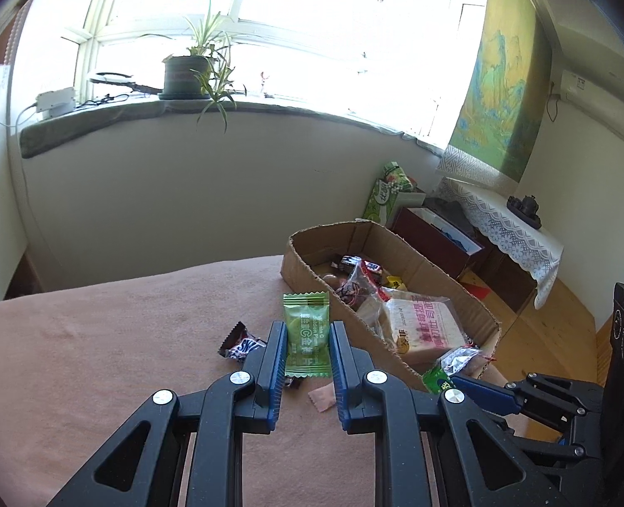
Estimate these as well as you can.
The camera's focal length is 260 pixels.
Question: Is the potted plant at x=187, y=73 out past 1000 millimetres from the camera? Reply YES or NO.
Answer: NO.

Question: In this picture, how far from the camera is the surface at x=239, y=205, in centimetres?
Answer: The camera is 70.6 centimetres from the surface at x=239, y=205.

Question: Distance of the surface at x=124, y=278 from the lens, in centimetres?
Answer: The surface at x=124, y=278 sits about 62.0 centimetres away.

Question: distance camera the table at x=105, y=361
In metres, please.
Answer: Close to 0.174 metres.

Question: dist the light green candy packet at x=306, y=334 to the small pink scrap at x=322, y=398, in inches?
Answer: I get 5.2 inches.

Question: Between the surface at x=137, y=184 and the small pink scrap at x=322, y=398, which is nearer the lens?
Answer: The small pink scrap at x=322, y=398 is closer to the camera.

